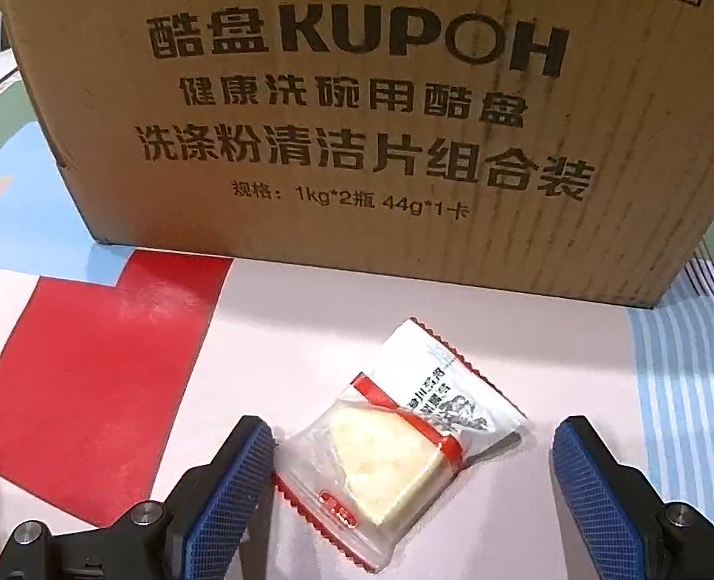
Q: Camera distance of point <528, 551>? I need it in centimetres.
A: 9.7
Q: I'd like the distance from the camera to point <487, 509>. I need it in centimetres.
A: 10.6
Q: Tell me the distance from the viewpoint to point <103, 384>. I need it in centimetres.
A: 13.6
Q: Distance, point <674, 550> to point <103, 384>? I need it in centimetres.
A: 16.4
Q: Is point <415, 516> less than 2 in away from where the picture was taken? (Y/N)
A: N
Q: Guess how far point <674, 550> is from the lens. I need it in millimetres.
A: 57
